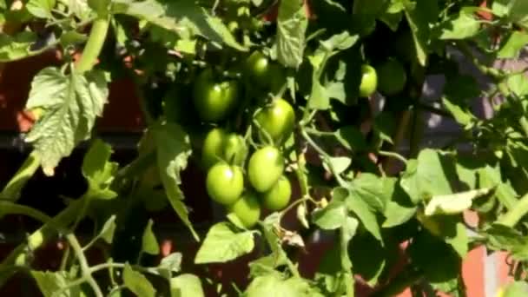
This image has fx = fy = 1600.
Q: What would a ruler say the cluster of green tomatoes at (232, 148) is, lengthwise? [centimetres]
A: The maximum extent of the cluster of green tomatoes at (232, 148) is roughly 13.1 cm.
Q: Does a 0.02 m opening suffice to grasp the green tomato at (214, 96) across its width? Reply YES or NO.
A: NO
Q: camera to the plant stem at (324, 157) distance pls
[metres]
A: The camera sees the plant stem at (324, 157) at a depth of 1.287 m.
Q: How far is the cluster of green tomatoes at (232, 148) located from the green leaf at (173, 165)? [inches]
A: The segment joining the cluster of green tomatoes at (232, 148) and the green leaf at (173, 165) has a length of 2.3 in.
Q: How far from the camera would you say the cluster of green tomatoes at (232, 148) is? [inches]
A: The cluster of green tomatoes at (232, 148) has a depth from the camera of 49.3 in.
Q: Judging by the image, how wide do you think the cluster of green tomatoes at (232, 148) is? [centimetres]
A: To fit around the cluster of green tomatoes at (232, 148), the fingers should spread 7.1 cm.
